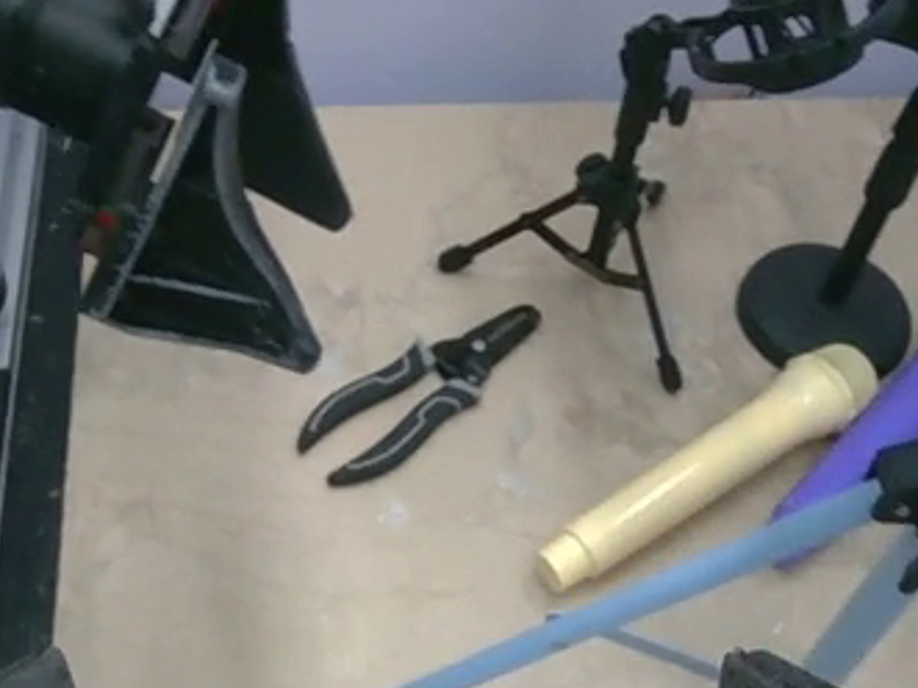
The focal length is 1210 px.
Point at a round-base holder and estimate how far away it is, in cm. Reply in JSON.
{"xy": [789, 323], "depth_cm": 74.8}
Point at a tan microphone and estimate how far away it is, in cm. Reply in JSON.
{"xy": [822, 387], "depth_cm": 68.6}
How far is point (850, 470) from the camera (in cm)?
67.0
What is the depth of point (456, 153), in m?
0.845
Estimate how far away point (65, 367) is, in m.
0.719
